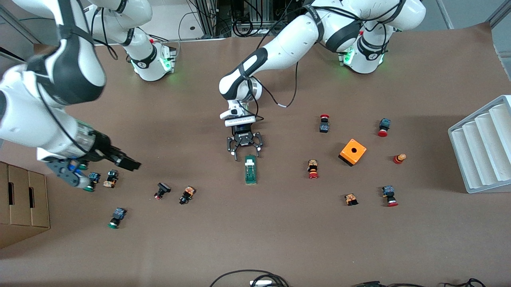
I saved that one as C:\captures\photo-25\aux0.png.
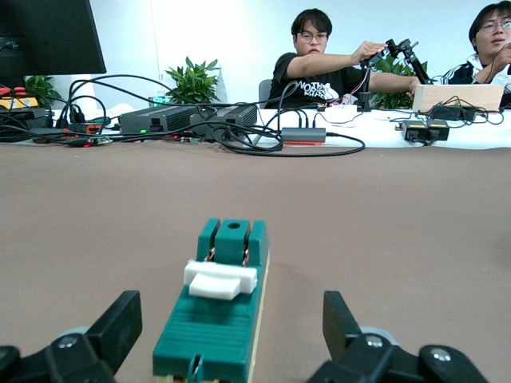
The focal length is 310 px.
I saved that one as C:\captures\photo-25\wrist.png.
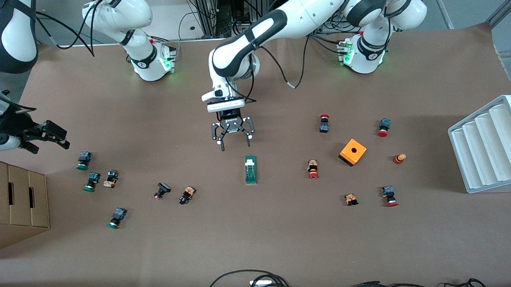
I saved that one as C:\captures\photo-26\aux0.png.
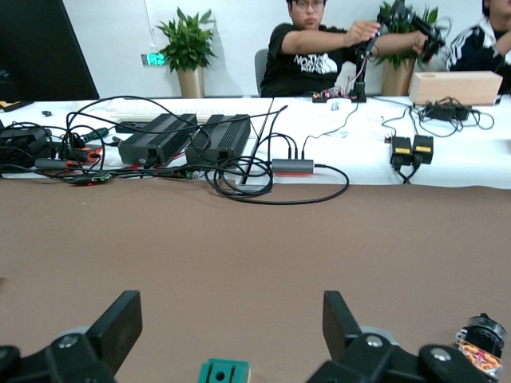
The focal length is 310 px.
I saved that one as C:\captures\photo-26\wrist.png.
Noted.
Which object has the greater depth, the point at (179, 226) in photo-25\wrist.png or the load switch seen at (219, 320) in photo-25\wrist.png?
The point at (179, 226) in photo-25\wrist.png.
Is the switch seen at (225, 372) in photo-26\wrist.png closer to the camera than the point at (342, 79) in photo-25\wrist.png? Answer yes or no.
Yes.
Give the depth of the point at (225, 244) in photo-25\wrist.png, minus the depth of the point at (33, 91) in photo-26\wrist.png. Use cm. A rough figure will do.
-60 centimetres.
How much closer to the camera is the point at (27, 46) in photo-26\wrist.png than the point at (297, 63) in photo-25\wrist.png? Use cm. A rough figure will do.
79 centimetres.
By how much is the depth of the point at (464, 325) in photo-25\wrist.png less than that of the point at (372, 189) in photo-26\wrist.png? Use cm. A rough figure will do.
44 centimetres.
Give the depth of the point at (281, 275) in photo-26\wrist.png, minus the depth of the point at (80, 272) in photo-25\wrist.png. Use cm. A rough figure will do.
20 centimetres.
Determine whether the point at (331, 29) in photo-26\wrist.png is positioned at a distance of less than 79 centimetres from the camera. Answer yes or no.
No.
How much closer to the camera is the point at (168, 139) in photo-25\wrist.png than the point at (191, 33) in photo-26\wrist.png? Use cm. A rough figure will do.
262 centimetres.
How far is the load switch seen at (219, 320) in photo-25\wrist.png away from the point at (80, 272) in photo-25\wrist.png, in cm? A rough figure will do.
~15 centimetres.
